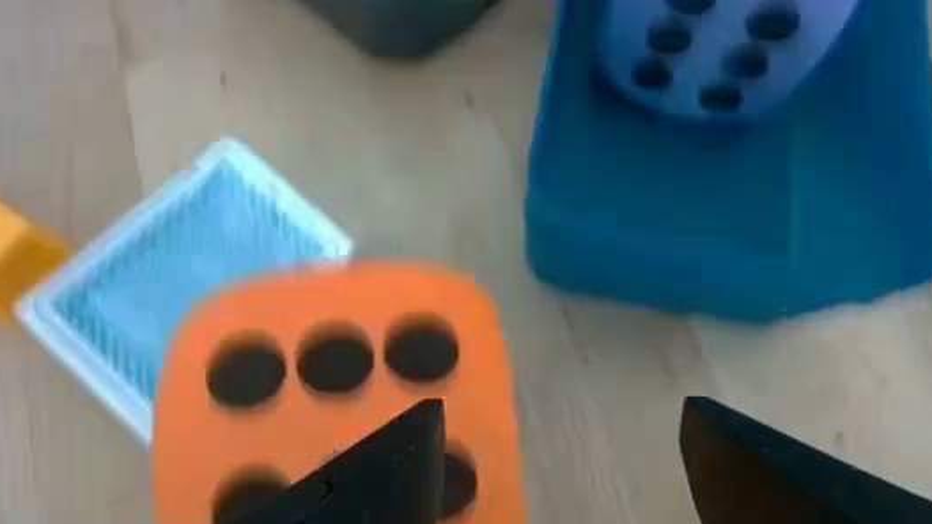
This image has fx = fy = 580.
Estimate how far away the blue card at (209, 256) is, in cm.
18.4
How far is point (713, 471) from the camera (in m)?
0.091
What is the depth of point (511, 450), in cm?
12.6
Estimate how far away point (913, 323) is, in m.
0.234
